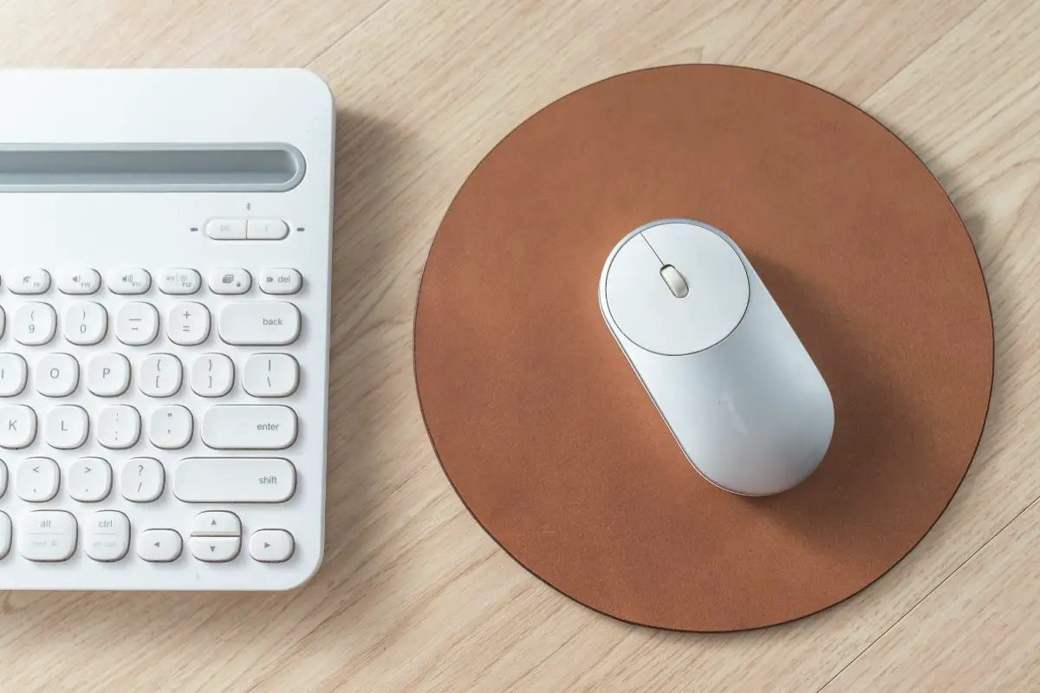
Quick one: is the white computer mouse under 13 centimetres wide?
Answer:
Yes
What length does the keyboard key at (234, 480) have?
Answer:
4.6 centimetres
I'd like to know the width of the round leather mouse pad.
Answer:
21.7 centimetres
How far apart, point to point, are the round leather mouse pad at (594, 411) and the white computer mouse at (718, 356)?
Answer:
6.4 centimetres
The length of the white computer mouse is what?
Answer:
10.7 centimetres
